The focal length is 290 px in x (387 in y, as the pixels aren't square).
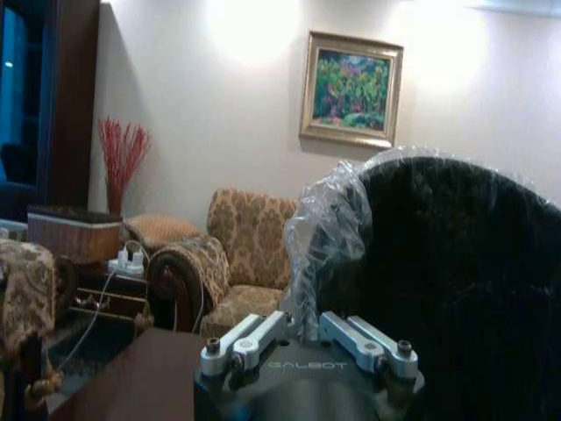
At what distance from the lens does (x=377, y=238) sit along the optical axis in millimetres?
267

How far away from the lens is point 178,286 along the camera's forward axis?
1.55 m

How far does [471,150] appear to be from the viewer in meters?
2.41

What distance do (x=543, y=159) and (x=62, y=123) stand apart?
393.9 cm

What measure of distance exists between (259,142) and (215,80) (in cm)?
56.1

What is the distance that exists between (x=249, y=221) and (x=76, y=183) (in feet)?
4.85

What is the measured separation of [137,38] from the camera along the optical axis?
2.47m

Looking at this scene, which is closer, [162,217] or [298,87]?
[162,217]

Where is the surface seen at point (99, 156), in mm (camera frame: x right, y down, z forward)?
(-1617, -359, 2478)

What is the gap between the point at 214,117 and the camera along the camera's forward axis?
2.48 metres

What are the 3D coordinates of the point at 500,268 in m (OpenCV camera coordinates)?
(0.193, 0.039, 0.252)

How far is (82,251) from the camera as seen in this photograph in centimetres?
167.6

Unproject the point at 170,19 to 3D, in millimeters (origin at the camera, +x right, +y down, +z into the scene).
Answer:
(-989, -1248, 2467)

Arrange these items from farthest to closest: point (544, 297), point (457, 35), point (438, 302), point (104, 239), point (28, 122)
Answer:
point (457, 35) → point (28, 122) → point (104, 239) → point (438, 302) → point (544, 297)

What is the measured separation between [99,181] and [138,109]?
1.945 feet

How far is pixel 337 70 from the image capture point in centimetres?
245.3

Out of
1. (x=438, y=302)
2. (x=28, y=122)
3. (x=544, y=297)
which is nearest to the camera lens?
(x=544, y=297)

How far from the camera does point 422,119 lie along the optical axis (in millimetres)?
2458

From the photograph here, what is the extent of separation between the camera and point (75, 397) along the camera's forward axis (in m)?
0.71

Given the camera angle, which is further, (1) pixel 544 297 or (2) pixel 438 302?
(2) pixel 438 302

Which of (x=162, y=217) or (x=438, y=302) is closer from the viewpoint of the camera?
(x=438, y=302)

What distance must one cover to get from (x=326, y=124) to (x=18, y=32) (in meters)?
2.39

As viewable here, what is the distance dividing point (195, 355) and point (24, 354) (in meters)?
0.62
